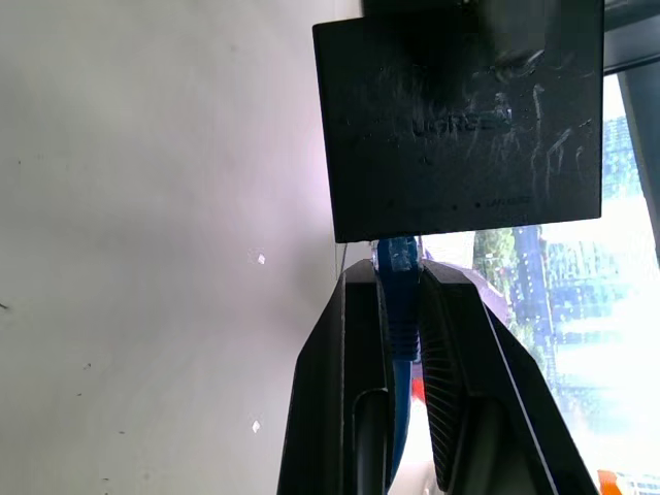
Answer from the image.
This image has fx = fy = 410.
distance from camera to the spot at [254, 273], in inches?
Roughly 9.4 in from the viewpoint.
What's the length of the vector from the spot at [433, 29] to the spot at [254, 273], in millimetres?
About 187 mm.
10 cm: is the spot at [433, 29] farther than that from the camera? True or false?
False.
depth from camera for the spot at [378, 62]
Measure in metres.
Depth: 0.072 m.
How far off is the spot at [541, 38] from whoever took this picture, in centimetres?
That's 6.8 cm.
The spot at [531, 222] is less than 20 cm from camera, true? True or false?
True.
